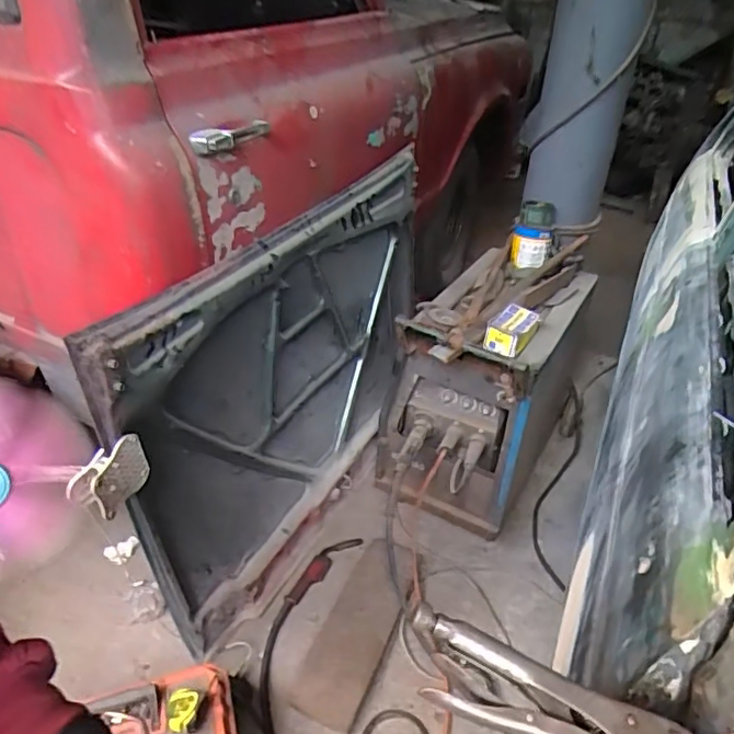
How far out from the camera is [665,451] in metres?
0.636

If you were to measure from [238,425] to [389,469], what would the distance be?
1.697ft

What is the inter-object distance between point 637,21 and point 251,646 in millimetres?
1786

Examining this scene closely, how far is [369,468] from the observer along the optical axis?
1.928 metres

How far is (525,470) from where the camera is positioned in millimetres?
2091

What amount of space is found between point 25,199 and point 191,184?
33.6 centimetres

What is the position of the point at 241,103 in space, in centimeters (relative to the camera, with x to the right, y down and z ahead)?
(-23.0, -48.2, 112.8)

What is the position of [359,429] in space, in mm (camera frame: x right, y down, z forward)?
(-23, 201, 1971)

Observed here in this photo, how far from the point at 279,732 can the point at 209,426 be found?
26.59 inches

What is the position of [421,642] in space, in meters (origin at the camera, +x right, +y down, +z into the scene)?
(0.132, 0.673, 1.505)

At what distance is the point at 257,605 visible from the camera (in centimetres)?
153.1

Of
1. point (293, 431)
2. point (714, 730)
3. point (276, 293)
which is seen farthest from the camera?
point (293, 431)

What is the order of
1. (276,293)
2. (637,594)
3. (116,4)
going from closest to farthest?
(637,594)
(116,4)
(276,293)

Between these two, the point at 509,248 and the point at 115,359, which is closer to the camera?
the point at 115,359

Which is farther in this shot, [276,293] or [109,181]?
[276,293]

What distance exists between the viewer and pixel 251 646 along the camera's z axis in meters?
1.463

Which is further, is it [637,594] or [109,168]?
[109,168]

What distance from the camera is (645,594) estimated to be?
495 millimetres

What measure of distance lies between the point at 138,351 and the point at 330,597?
0.869 m

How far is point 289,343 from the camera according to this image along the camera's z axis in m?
1.490

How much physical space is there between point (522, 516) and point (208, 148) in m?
1.332

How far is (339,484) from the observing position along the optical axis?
5.918ft

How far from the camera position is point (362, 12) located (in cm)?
141.5
